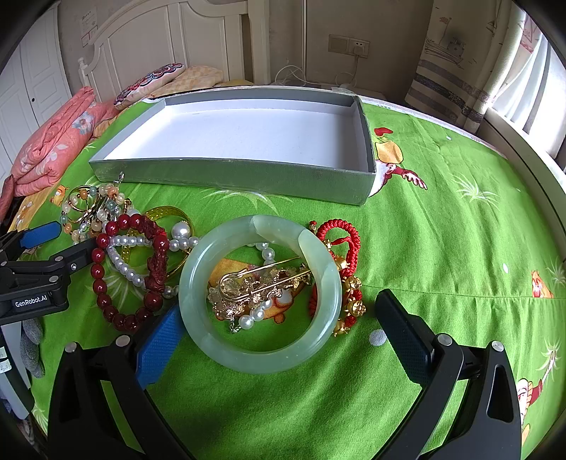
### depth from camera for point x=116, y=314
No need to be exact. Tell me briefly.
Relative to the camera, point x=116, y=314 sits at a depth of 10 cm.

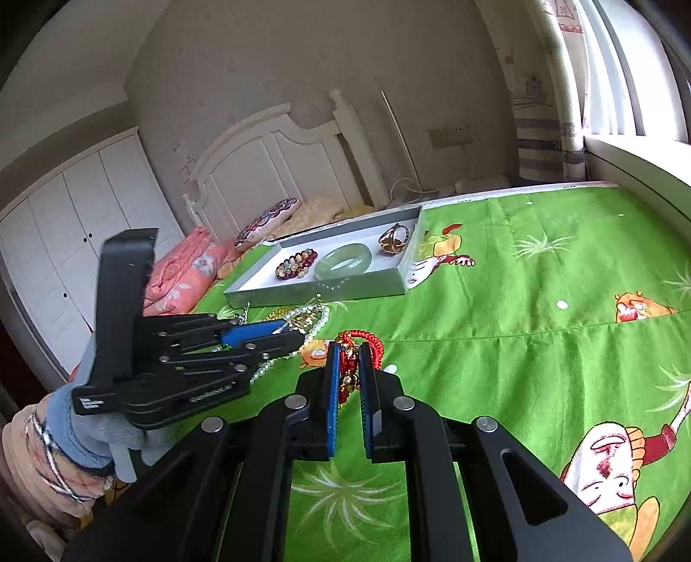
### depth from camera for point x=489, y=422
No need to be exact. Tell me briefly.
Relative to the camera, point x=489, y=422 sits at a depth of 6 cm.

